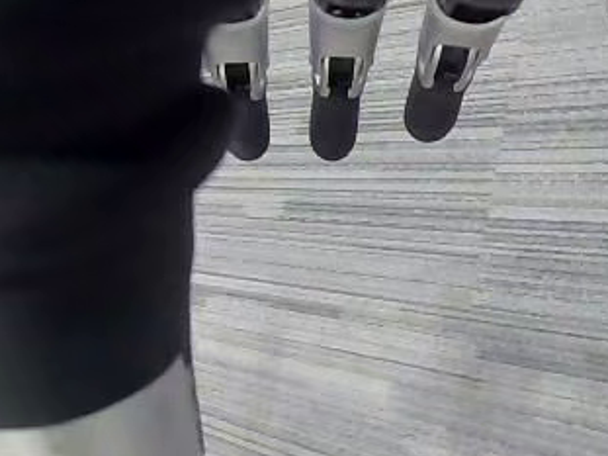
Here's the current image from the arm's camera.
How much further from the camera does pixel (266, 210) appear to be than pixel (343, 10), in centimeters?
approx. 69.6 centimetres
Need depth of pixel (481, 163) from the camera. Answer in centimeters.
approx. 67.0 centimetres
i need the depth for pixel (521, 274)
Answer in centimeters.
approx. 61.9 centimetres
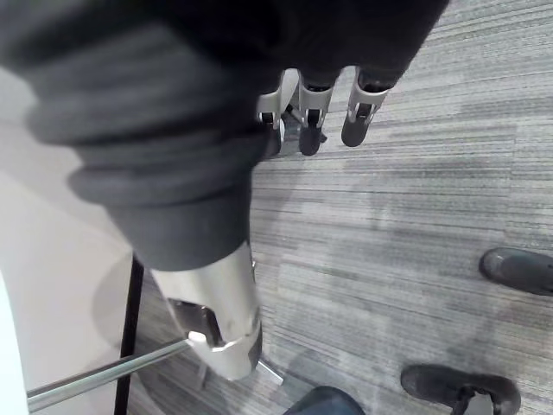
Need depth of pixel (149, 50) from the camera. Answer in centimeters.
approx. 3.8 centimetres
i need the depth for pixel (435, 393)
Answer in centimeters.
approx. 48.5 centimetres
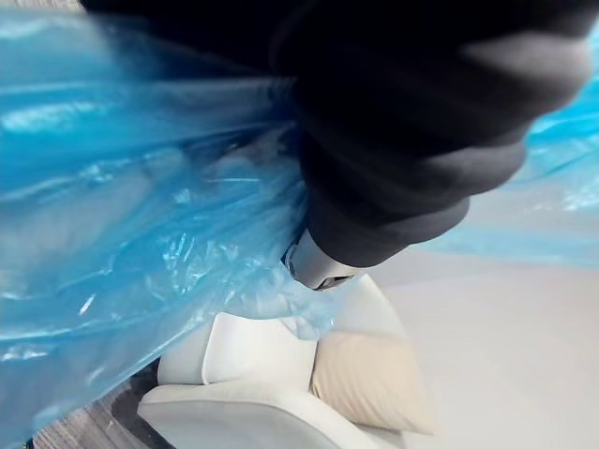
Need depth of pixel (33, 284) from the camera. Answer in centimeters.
approx. 10.4 centimetres
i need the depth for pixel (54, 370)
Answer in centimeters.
approx. 12.5 centimetres
